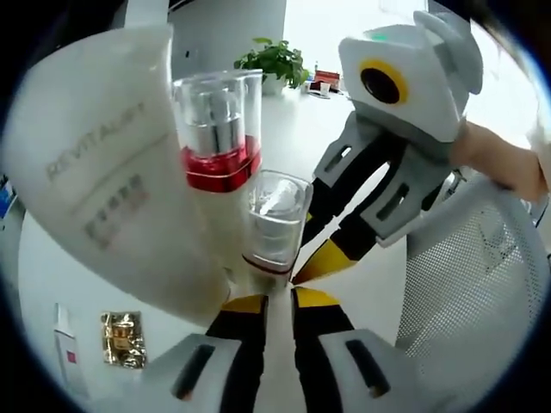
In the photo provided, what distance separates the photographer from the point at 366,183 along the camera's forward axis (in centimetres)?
29.1

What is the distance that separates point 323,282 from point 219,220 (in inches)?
5.04

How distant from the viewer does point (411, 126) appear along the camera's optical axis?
71mm

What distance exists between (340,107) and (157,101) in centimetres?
90.1

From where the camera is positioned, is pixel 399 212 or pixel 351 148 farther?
pixel 351 148

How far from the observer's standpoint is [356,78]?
0.073 meters

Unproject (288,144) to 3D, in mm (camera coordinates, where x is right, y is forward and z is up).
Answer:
(21, 376, 134)

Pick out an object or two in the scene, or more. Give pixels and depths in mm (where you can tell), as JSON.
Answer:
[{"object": "big white tube", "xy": [95, 172]}, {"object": "taller clear-capped pump bottle", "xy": [215, 129]}, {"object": "gold sachet", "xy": [123, 338]}, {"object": "potted plant", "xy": [275, 58], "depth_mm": 637}, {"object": "small white box", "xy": [65, 344]}, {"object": "white mesh basket", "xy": [482, 284]}]

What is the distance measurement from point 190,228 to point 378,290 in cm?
18.6

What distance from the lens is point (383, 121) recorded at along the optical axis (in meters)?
0.093

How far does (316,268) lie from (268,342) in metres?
0.083

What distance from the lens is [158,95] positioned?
3.6 cm

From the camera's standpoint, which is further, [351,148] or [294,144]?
[294,144]

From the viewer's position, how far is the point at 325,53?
1.558 metres

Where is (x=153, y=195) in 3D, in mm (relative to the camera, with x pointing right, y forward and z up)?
(-37, 44, 3)

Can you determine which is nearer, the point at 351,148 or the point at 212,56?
the point at 351,148

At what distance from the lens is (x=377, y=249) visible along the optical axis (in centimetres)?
19.5

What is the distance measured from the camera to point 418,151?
0.082 m
